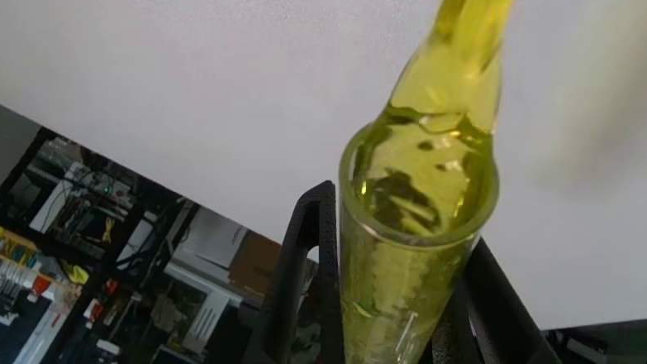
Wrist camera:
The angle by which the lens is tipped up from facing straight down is 67°.
